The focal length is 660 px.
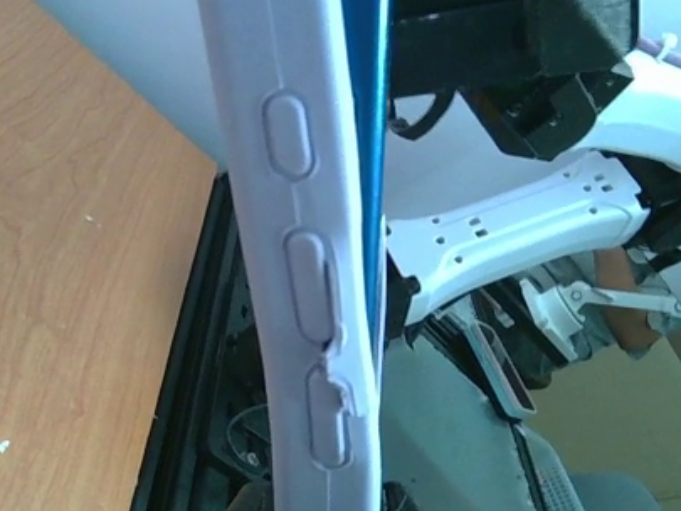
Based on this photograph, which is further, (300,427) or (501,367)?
(501,367)

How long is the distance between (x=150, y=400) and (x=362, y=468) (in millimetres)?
379

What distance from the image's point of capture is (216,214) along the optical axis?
638mm

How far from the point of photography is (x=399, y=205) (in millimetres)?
819

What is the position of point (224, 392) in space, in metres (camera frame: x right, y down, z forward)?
(-0.084, 0.099, 0.470)

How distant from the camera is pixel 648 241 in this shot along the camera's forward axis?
1.618 ft

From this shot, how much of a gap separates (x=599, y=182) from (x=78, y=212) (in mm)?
382

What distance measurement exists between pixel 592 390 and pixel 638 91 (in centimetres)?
337.3

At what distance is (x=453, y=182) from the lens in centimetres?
79.8

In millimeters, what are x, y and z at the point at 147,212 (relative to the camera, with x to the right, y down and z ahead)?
(-162, -35, 545)

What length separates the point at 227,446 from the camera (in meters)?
0.438

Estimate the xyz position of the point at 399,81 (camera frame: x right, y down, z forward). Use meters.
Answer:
(0.015, -0.046, 0.178)

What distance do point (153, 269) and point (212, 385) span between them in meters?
0.107

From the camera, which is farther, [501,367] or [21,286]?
[501,367]

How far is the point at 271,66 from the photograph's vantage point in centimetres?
5.7

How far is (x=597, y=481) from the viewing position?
1.413 m

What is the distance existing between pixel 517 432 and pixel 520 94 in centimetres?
78.9

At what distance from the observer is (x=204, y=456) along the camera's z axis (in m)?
0.421

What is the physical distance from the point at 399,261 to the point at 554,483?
112.6 cm

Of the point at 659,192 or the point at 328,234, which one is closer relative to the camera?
the point at 328,234

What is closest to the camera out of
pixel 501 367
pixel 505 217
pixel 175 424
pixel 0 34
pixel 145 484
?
pixel 145 484

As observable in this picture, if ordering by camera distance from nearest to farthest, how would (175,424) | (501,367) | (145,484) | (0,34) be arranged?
(145,484), (175,424), (0,34), (501,367)

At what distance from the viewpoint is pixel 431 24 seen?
16.9 centimetres
